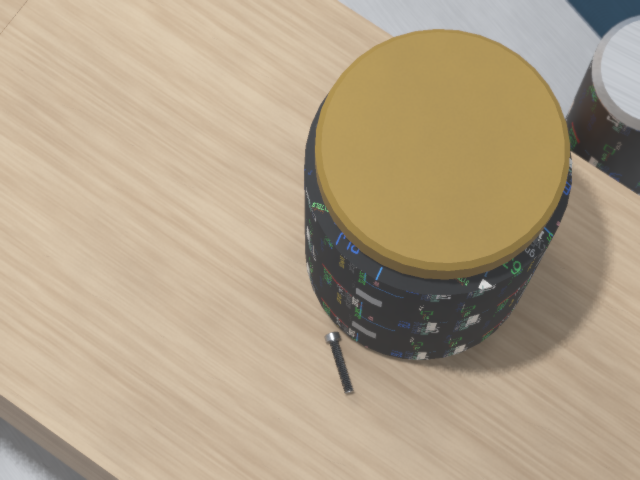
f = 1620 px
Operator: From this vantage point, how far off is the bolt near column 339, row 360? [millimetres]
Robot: Maybe 626 millimetres.
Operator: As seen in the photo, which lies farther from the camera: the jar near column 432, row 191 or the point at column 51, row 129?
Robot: The point at column 51, row 129 is further.
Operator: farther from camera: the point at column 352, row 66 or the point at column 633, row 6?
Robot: It would be the point at column 633, row 6.
